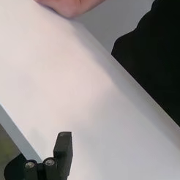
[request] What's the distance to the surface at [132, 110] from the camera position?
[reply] 53.2 cm
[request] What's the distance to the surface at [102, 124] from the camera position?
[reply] 43.1 cm
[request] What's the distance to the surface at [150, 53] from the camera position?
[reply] 66.0 cm
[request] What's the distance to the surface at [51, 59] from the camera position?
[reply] 46.8 cm
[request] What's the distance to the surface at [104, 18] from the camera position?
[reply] 142.7 cm
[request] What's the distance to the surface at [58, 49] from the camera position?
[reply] 51.1 cm
